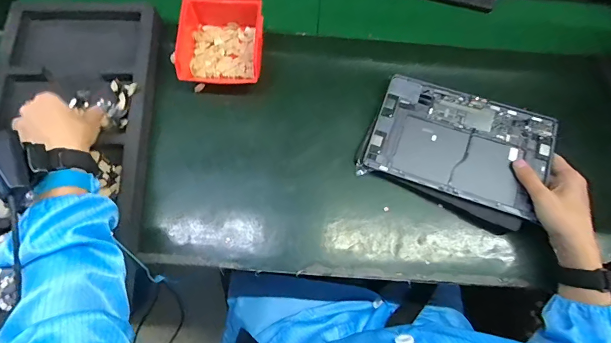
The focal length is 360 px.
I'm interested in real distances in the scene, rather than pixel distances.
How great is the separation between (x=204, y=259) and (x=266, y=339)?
7.86 inches

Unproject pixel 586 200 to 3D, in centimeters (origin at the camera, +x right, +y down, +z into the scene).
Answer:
(34.6, 3.6, 43.2)

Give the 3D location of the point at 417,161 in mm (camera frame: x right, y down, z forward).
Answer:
(164, -15, 519)

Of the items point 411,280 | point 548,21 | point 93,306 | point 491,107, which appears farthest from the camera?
point 548,21

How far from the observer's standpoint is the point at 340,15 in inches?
28.53

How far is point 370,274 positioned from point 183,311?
0.83 m

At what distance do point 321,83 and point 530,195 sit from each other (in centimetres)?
35.9

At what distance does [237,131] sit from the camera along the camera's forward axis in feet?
1.89

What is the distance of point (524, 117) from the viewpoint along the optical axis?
51.2 centimetres

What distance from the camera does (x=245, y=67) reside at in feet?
1.91

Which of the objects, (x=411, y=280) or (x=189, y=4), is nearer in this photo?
(x=411, y=280)

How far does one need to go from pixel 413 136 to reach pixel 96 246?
432 millimetres

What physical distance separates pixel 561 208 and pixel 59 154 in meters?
0.59

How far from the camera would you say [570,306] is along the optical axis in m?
0.42

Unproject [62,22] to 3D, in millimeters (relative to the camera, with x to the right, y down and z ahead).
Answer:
(-390, -241, 583)

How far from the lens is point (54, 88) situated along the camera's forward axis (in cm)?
55.1

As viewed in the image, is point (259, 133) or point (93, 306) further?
point (259, 133)

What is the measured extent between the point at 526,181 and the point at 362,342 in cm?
30.5

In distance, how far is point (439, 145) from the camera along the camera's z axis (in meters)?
0.53

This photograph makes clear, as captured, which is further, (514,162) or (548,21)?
(548,21)

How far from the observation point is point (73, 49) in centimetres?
57.6

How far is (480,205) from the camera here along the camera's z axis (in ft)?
1.58

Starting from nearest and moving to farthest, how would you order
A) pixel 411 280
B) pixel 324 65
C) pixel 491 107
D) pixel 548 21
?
pixel 411 280, pixel 491 107, pixel 324 65, pixel 548 21
